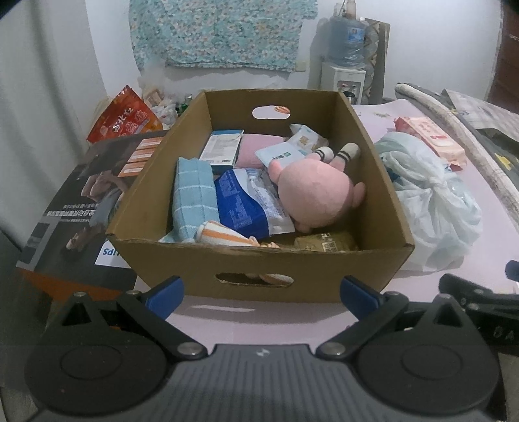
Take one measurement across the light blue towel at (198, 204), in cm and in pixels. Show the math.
Actual span ≈ 6.3 cm
Edge pixels: (172, 198), (217, 209)
Apparent span = √((217 − 172)² + (209 − 198)²) = 46 px
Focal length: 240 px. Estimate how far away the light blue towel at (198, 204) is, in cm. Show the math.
Distance from the camera = focal length × actual span ÷ apparent span = 240 × 6.3 ÷ 46 = 32.9 cm
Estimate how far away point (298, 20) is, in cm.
127.1
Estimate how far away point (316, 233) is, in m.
0.315
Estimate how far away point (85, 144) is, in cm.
124.5
